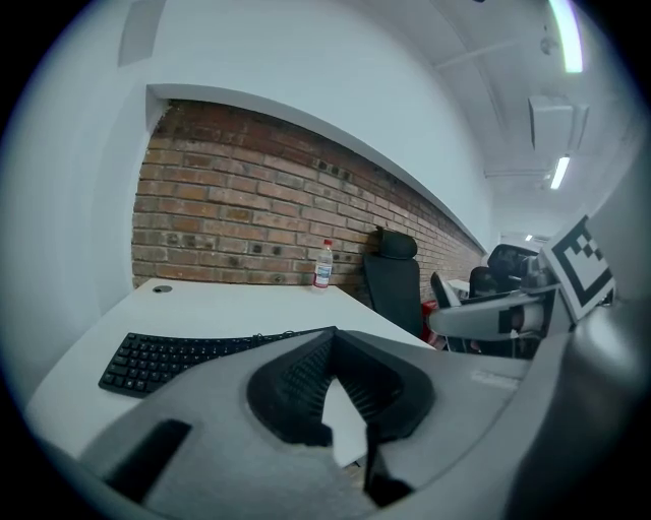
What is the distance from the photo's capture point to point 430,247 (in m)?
1.238

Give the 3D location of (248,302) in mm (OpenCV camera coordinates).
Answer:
(-249, 135, 439)

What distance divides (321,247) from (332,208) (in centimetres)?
18.8

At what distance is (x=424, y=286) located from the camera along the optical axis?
131.2 cm

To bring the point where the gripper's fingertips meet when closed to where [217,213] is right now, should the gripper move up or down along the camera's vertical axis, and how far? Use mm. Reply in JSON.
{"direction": "up", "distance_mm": 218}

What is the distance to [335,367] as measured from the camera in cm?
9.8

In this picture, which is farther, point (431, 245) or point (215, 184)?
point (431, 245)

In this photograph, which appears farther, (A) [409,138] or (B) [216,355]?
(A) [409,138]

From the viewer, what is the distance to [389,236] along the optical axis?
0.742 metres

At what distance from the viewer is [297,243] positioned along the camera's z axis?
64.7 cm

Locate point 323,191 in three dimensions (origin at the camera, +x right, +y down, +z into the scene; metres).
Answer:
(-0.020, -0.307, 0.660)

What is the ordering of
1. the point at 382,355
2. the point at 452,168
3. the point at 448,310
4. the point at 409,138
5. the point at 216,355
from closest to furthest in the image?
the point at 382,355 → the point at 448,310 → the point at 216,355 → the point at 409,138 → the point at 452,168

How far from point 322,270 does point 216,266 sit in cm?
41.0

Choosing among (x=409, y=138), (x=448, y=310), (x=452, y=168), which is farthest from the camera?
(x=452, y=168)

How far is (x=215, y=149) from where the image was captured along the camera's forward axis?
416 mm

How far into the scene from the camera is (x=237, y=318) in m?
0.344

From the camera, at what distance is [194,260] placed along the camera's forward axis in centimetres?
45.8

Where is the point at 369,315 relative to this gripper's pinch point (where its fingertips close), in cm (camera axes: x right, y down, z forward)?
(13.5, 14.2, 39.3)

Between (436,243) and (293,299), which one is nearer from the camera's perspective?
(293,299)

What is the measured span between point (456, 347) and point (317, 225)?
2.090 ft

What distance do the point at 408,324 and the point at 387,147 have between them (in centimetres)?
90.6

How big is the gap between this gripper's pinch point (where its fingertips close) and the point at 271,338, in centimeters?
22.2

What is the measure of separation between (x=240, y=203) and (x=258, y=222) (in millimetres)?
101

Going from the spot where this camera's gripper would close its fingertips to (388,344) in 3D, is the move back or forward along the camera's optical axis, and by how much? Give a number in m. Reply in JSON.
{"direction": "back", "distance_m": 0.030}

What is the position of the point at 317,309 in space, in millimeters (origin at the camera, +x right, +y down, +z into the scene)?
(-35, 167, 492)

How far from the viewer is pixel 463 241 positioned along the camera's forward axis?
1.786 metres

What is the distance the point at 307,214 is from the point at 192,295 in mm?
523
